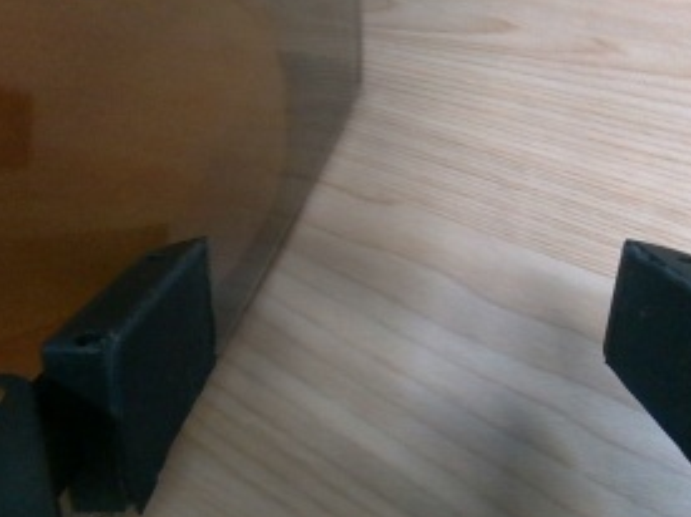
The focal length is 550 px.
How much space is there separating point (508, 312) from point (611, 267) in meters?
0.030

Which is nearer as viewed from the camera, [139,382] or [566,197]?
[139,382]

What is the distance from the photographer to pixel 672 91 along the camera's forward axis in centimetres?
17.0

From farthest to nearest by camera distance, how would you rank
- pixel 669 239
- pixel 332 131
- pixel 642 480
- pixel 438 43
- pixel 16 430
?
1. pixel 438 43
2. pixel 332 131
3. pixel 669 239
4. pixel 642 480
5. pixel 16 430

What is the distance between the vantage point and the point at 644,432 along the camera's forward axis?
0.115m

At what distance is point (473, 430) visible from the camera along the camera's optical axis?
12.0 centimetres

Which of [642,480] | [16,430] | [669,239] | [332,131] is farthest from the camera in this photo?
[332,131]

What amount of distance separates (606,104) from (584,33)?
3.8 cm

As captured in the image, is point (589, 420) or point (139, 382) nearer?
point (139, 382)

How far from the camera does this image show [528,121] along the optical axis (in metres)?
0.171

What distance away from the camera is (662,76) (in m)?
0.175

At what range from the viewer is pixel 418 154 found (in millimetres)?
169

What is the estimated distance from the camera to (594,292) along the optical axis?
13.5 cm

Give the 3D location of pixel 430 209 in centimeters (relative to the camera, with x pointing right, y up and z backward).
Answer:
(2.5, 1.4, -15.7)

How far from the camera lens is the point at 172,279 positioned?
0.084 meters

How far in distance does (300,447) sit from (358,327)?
0.032 m

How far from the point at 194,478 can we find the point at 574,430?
8.4 centimetres

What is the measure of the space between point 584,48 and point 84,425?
19.1 cm

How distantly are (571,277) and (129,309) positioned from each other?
0.354 ft

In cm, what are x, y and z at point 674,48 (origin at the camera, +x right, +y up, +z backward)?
(11.2, 7.2, -18.2)

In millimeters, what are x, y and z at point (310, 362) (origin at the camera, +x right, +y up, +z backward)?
(-9, -26, -135)

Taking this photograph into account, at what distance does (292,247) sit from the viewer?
0.511 ft

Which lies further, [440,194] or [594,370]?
[440,194]
